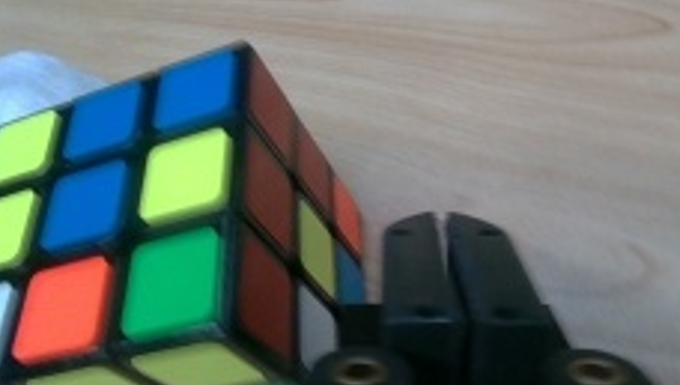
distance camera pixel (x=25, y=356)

3.0 inches

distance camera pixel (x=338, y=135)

6.9 inches

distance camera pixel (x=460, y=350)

3.1 inches

